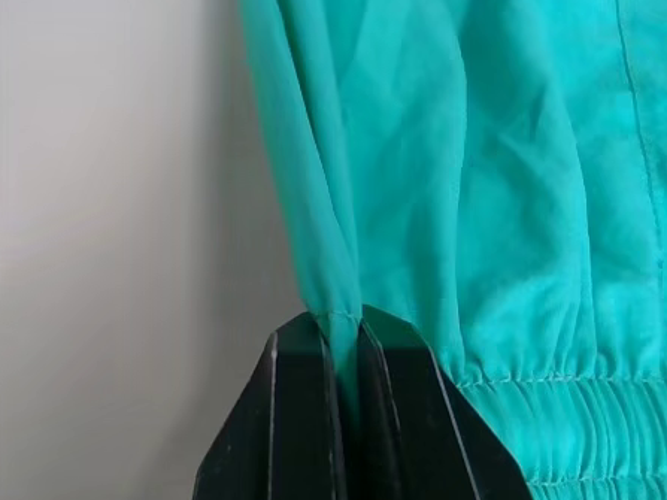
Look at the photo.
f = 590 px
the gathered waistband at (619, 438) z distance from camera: 0.108 m
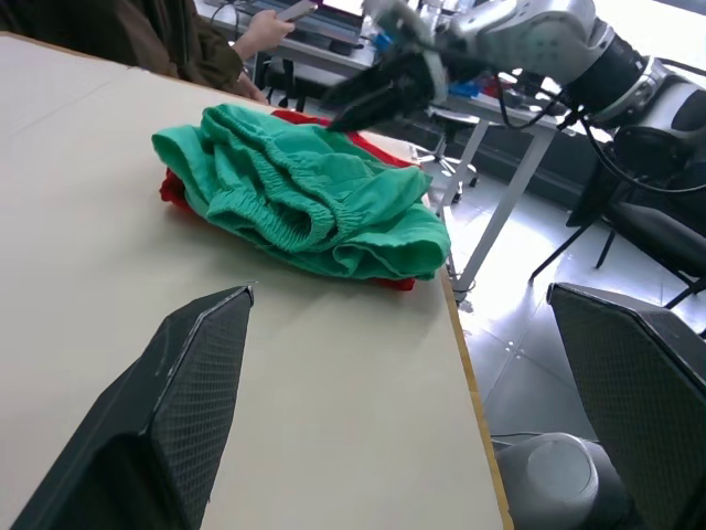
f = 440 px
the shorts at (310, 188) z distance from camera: 0.307 m
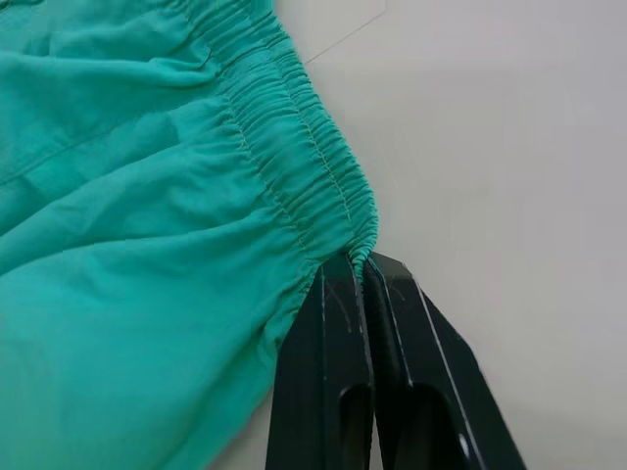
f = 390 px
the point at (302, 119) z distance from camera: 0.104 m
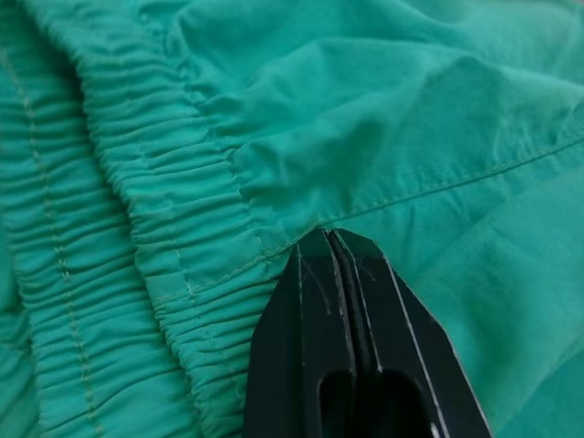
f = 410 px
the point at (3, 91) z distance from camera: 0.081 m
